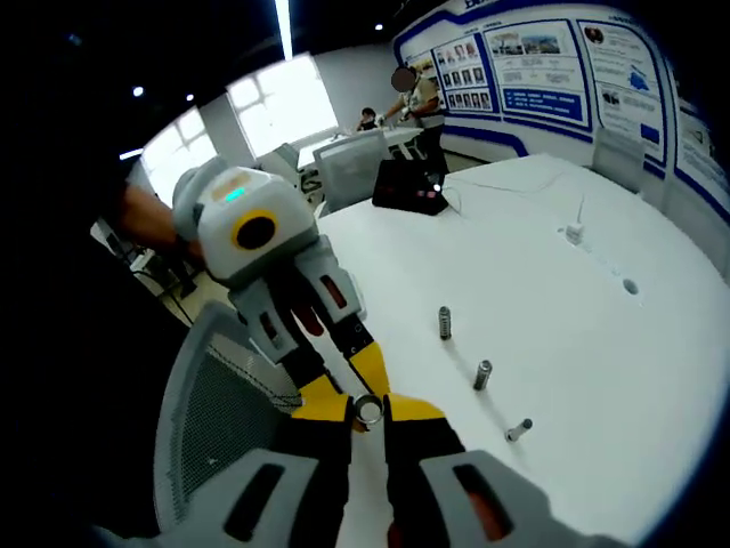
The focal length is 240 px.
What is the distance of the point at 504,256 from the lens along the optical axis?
1.312 feet

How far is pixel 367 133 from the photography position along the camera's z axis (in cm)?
124.5

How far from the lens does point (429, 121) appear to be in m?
1.934

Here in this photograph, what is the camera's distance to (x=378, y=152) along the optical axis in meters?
1.300

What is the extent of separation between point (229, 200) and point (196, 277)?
141.38 inches

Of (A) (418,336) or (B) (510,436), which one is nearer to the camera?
(B) (510,436)

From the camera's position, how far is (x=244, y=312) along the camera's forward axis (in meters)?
0.148

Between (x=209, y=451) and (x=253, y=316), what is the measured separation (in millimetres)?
216

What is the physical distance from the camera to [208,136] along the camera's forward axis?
117.91 inches

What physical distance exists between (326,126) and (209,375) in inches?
175.75

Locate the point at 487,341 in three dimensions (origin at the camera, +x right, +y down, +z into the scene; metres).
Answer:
(0.161, 0.081, 0.293)

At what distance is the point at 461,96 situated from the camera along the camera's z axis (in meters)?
2.318

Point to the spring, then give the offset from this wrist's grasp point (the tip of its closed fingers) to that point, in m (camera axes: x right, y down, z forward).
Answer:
(367, 412), offset (-0.005, 0.006, -0.014)

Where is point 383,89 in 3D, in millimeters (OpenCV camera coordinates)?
(271, -3561, 3376)

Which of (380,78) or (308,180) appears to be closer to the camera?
(308,180)

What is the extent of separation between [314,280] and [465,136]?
361.7 cm

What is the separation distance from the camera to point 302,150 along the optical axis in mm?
3055

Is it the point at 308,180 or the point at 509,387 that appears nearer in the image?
the point at 509,387
